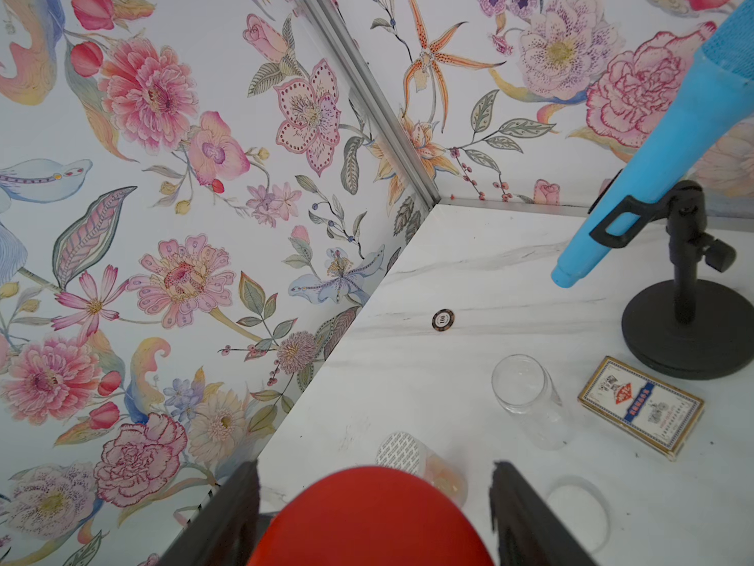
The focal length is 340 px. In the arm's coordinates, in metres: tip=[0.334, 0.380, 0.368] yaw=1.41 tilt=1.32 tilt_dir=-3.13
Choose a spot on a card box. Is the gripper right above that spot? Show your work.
Card box: pixel (639, 406)
Spot straight below the gripper: (377, 489)
Gap right in the image ≈ 0.103 m
Gap up in the image ≈ 0.145 m
Image right, in the arm's axes = (cos(yaw), sin(yaw)) = (cos(1.41), sin(1.41)) = (0.160, 0.987)
Image up, in the arm's axes = (-sin(yaw), cos(yaw)) = (-0.987, 0.160)
Move = gap right × image right + gap up × image up = 0.103 × (0.160, 0.987) + 0.145 × (-0.987, 0.160) = (-0.127, 0.125) m
New position = tip + move = (0.334, 0.380) + (-0.127, 0.125) = (0.207, 0.505) m
Distance to move = √((-0.127)² + 0.125²) = 0.178 m
Lined up (within 0.02 m)? 0.178 ≥ 0.02, so no
